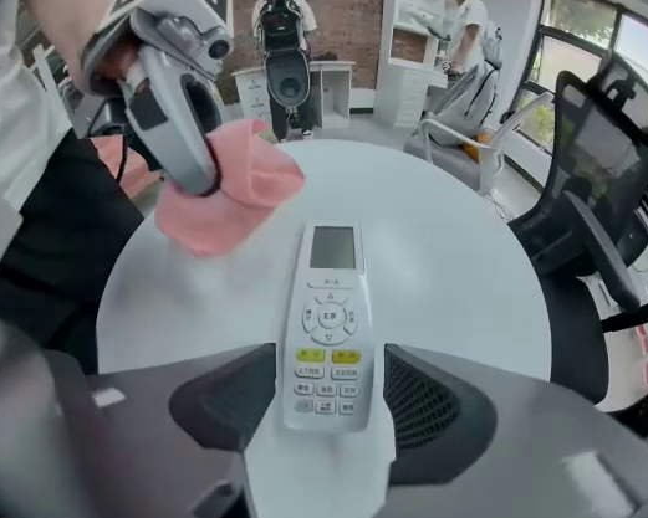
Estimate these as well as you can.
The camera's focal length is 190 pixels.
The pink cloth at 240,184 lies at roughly 0.104 m from the camera.
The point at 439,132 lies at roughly 0.692 m from the camera.
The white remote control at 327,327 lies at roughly 0.110 m from the camera.
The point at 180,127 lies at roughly 0.077 m from the camera.
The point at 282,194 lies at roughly 0.118 m from the camera.
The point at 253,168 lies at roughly 0.105 m from the camera.
